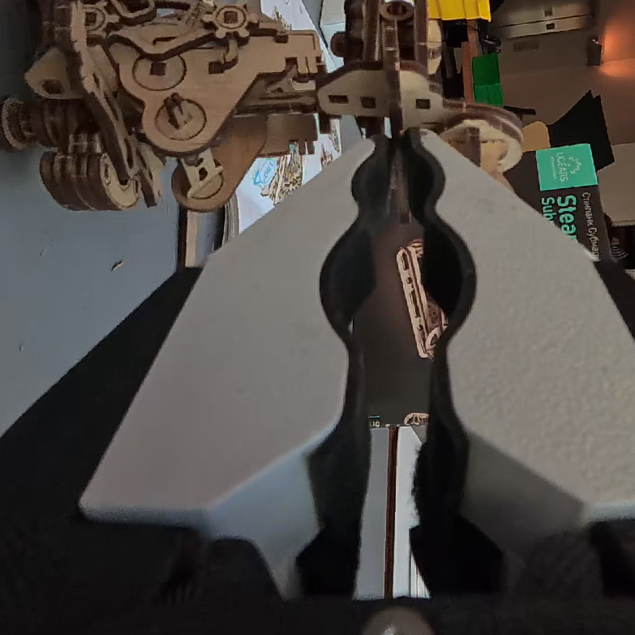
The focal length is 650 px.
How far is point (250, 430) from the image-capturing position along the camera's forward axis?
77 millimetres

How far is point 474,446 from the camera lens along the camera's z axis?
7.2cm

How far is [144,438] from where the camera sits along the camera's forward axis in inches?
3.06

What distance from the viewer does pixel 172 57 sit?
13.9 cm

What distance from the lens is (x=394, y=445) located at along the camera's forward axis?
53.2 centimetres

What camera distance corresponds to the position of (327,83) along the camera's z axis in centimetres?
13.9
